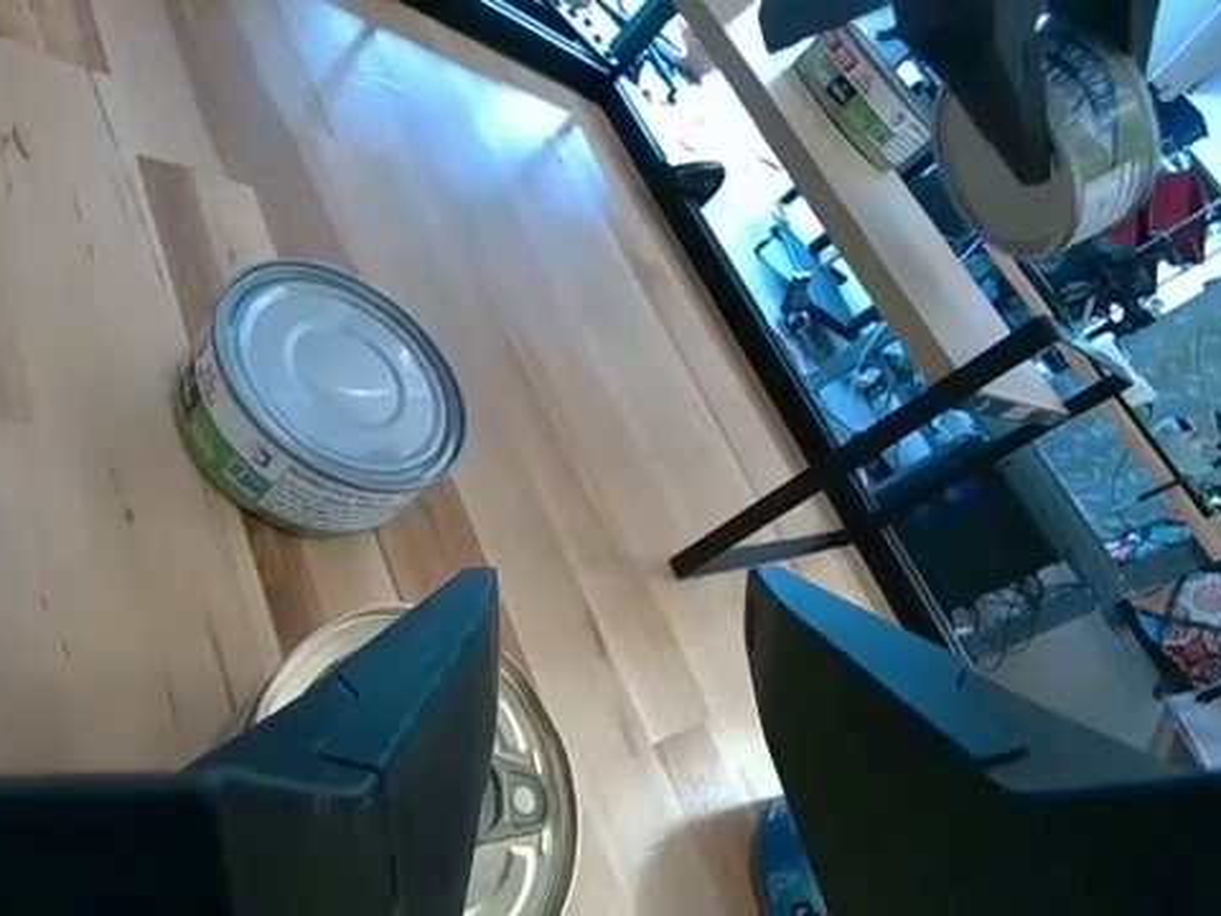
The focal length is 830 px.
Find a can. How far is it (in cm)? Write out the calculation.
Position in the image: (319, 395)
Endpoints: (195, 341), (449, 468)
Span in pixels = sqrt((449 - 195)^2 + (468 - 341)^2) = 284 px
Physical span ≈ 8.2 cm
Distance from the camera = focal length * physical span / span in pixels = 830 * 8.2 / 284 = 24.0 cm
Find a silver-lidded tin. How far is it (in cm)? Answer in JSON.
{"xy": [522, 876], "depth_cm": 18.8}
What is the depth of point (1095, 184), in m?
0.30
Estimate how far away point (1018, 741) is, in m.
0.06
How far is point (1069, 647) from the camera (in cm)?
376.0
